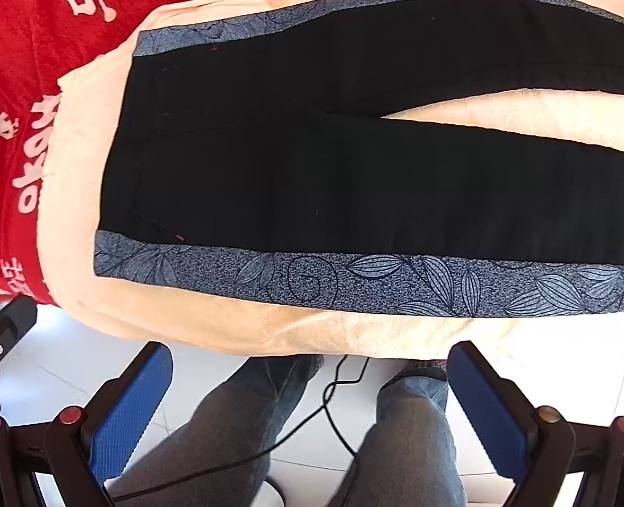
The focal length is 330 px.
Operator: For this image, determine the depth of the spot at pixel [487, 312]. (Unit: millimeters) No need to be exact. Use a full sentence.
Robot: Judging by eye, the spot at pixel [487, 312] is 261 mm from the camera.
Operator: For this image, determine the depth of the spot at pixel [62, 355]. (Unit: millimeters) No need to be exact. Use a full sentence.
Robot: Judging by eye, the spot at pixel [62, 355] is 1174 mm from the camera.
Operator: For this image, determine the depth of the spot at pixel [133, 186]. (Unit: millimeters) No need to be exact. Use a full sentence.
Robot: Judging by eye, the spot at pixel [133, 186] is 351 mm from the camera.
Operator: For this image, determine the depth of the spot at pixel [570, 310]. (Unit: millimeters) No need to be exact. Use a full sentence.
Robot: Judging by eye, the spot at pixel [570, 310] is 231 mm from the camera.
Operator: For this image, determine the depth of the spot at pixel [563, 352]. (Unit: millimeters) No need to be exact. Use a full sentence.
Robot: Judging by eye, the spot at pixel [563, 352] is 266 mm from the camera.
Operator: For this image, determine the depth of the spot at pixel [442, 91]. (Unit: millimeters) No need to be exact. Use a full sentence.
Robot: Judging by eye, the spot at pixel [442, 91] is 265 mm from the camera.
